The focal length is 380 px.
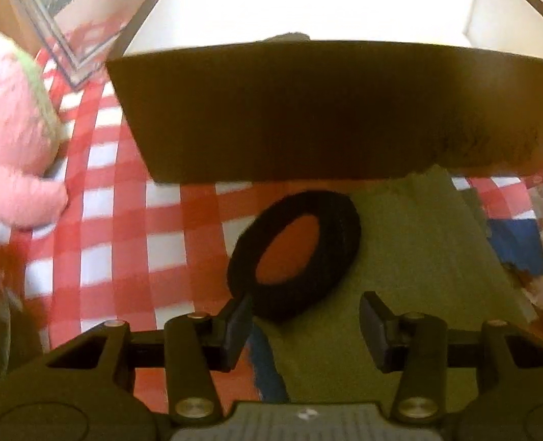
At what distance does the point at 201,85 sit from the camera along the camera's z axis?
215 millimetres

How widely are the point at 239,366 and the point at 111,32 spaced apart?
406mm

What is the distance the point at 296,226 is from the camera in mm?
226

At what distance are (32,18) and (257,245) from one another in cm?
34.9

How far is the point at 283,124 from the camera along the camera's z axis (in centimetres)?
24.1

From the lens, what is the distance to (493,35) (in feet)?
1.10

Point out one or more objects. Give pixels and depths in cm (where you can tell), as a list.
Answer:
- black ring-shaped soft band (297, 254)
- counter (114, 239): 26.9 cm
- olive green towel (399, 250): 20.6 cm

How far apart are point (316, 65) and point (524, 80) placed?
137 millimetres

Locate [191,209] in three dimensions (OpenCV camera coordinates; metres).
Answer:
(-0.060, -0.008, 0.282)

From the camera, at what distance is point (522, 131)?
231 millimetres

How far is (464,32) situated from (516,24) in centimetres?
12.1

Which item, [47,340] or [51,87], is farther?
[51,87]

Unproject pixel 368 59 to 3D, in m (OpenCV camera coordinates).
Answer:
(0.053, -0.090, 0.196)

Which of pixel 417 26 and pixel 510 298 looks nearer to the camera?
pixel 510 298

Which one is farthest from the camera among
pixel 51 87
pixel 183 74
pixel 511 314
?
pixel 51 87

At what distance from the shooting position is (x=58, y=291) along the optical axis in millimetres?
249

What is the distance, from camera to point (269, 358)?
0.700 ft

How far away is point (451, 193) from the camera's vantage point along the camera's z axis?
20.9 centimetres
